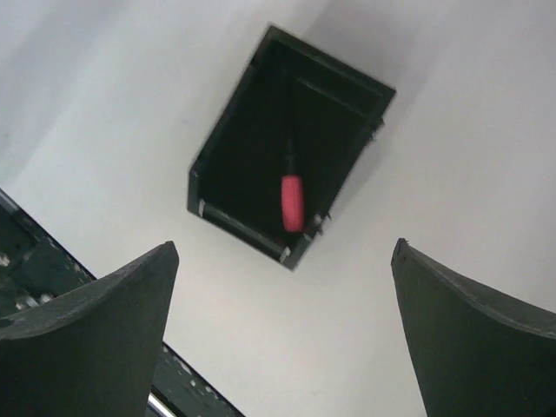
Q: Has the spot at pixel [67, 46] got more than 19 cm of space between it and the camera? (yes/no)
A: Yes.
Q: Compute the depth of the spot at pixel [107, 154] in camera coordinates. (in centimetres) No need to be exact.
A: Somewhere near 40 cm.
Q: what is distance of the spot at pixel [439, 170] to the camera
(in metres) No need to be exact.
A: About 0.37 m.
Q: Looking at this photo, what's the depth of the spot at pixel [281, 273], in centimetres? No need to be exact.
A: Approximately 39 cm.
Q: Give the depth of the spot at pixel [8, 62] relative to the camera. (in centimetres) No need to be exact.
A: Depth: 41 cm.
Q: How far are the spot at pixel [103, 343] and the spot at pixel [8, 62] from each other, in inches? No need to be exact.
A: Around 18 in.
